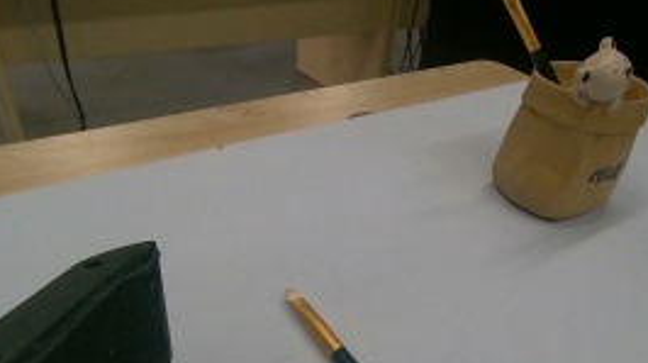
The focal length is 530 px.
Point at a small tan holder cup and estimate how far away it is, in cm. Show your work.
Location: (563, 152)
Edge pixels: (514, 115), (624, 162)
Size in pixels = √((624 − 514)² + (162 − 115)²) = 120 px
Real size ≈ 7.0 cm
Depth = focal length × real size / size in pixels = 530 × 7.0 / 120 = 30.9 cm
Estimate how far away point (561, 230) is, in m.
0.32
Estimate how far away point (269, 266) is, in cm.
26.2
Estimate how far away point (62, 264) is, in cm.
24.6
